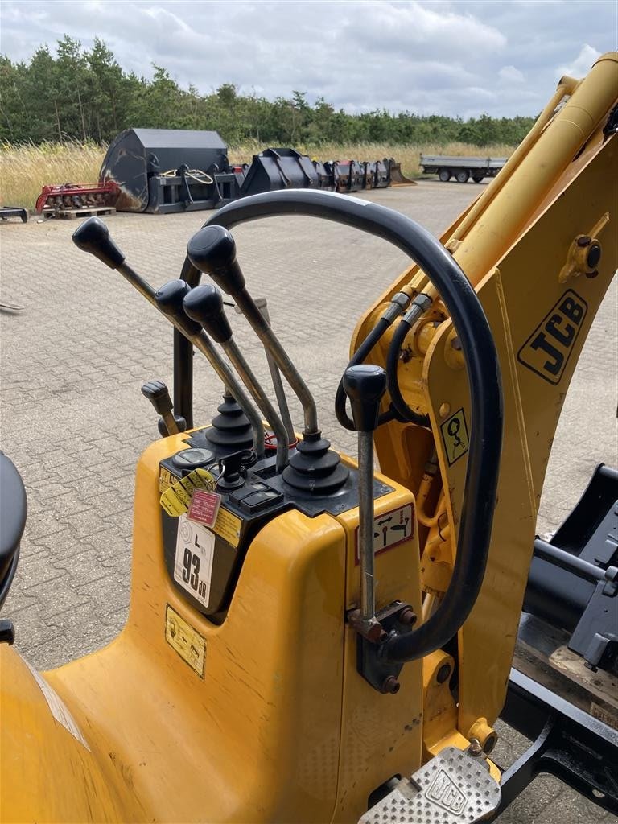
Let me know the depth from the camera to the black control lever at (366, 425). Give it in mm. 1093
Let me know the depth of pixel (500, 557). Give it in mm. 1470
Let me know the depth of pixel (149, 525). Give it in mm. 1403
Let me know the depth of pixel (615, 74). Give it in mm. 1394
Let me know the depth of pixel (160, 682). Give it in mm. 1407
